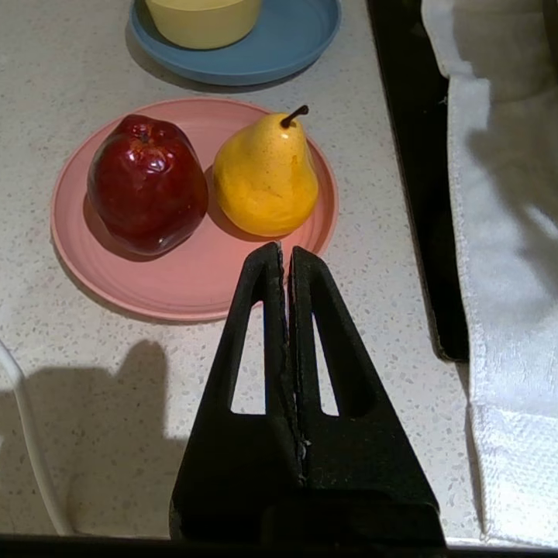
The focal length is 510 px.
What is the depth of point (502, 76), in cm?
43.8
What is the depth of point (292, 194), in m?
0.314
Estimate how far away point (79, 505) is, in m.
0.268
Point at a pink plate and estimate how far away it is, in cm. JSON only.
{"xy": [136, 287], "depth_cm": 33.1}
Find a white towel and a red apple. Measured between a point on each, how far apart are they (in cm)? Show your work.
White towel: at (553, 325), depth: about 31.5 cm
Red apple: at (146, 193), depth: about 28.8 cm
Difference in the image plane: about 26.3 cm
Depth difference = 31.5 - 28.8 = 2.7 cm
Distance = sqrt(difference in the image plane^2 + depth difference^2) = sqrt(26.3^2 + 2.7^2) = 26.4 cm
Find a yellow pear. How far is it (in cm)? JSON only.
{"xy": [265, 174], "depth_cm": 30.3}
